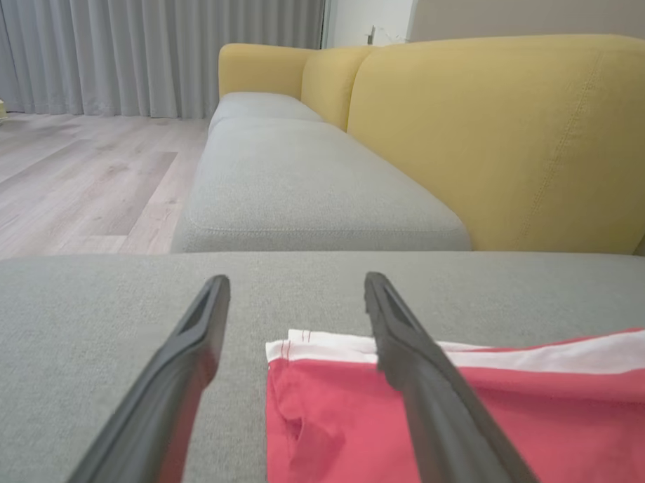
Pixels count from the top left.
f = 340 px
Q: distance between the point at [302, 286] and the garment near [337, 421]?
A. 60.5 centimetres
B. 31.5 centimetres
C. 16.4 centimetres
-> C
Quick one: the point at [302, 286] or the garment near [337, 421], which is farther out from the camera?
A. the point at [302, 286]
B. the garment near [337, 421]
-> A
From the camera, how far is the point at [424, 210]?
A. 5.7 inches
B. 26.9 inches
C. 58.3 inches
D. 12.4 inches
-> B
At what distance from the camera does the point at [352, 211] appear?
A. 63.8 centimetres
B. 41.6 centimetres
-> A
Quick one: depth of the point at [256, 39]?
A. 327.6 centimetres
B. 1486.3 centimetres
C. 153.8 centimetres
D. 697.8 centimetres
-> A
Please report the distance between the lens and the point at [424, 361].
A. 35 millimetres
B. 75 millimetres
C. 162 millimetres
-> B
